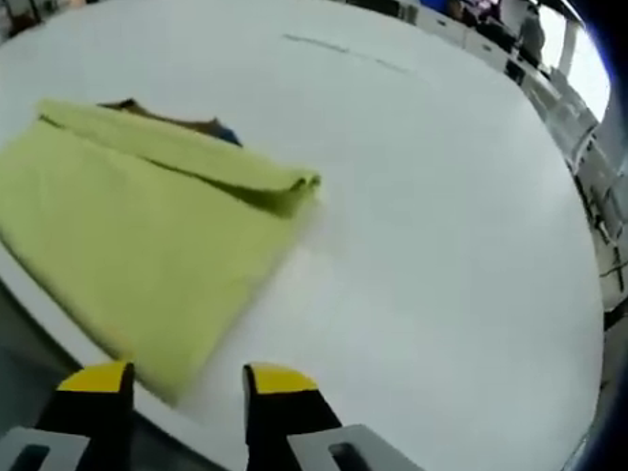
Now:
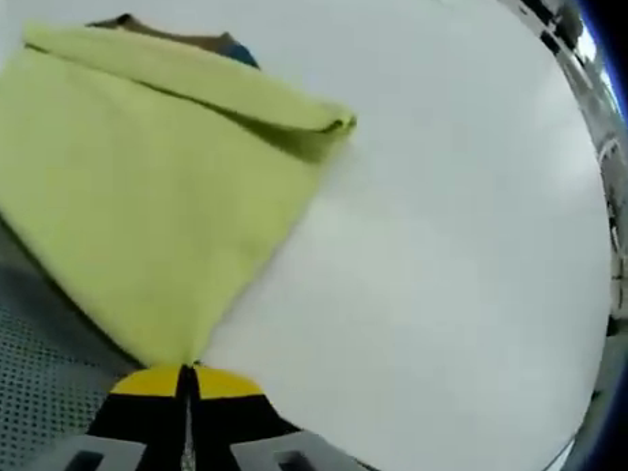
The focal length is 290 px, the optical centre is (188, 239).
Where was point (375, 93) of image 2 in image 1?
[347, 165]
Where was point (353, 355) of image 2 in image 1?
hidden
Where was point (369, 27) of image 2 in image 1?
[345, 100]
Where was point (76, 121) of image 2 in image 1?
[84, 199]
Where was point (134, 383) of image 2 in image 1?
on the gripper
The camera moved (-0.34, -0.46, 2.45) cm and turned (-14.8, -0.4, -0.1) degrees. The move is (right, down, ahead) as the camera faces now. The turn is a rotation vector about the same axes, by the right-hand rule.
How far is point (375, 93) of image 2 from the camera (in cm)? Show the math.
Same point in image 1: (347, 165)
Lens distortion: too large to triangulate
Depth by eye ≈ 15.3 cm
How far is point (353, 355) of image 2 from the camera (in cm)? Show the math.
Same point in image 1: hidden, so can't triangulate
Depth by eye ≈ 11.4 cm
